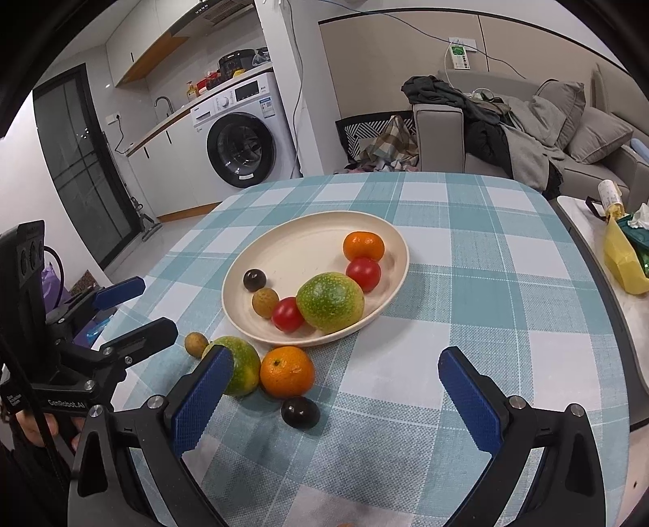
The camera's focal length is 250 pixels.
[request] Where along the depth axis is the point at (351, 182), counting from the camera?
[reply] It's 45.7 cm away.
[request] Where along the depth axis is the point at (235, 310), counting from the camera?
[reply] It's 24.0 cm away.
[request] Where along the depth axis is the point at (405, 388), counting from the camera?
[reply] It's 16.5 cm away.
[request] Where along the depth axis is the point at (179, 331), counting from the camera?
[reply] It's 25.7 cm away.
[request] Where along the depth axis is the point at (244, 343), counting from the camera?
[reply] It's 17.9 cm away.
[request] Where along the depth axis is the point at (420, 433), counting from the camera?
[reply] It's 13.7 cm away.
